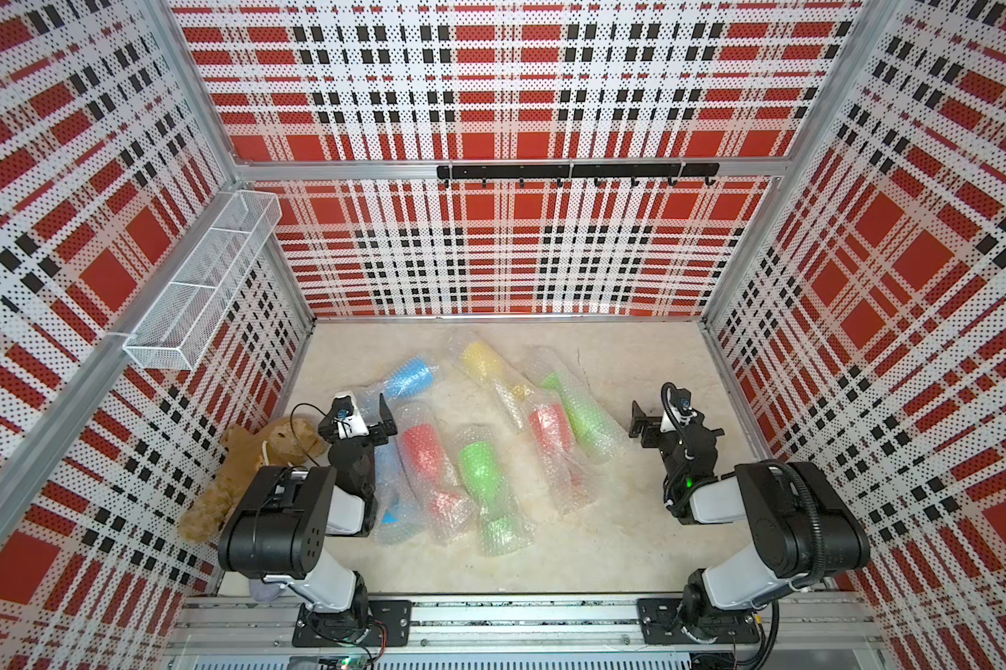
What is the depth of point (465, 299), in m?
1.268
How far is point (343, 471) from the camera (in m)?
0.682
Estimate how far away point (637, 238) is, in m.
1.092
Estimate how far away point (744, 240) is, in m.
1.061
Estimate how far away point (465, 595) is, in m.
0.785
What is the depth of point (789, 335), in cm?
95.0
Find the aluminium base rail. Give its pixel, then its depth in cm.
(457, 642), 74.4 cm
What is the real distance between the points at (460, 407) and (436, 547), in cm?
33.0
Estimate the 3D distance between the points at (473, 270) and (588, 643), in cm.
88.4
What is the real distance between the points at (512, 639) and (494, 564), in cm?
12.4
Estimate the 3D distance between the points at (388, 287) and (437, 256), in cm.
18.4
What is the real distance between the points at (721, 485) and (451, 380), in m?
0.646
